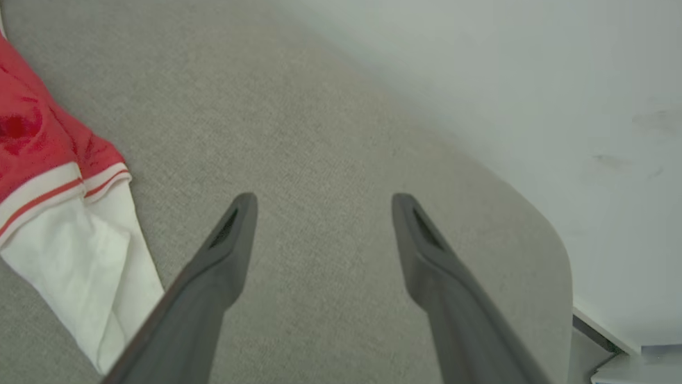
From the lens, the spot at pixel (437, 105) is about 548 mm away.
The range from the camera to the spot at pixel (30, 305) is 183 mm.
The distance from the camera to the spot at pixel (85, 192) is 199 mm.
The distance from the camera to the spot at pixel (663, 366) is 742 mm.
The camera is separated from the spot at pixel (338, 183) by 302 mm.
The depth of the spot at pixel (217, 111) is 278 mm.
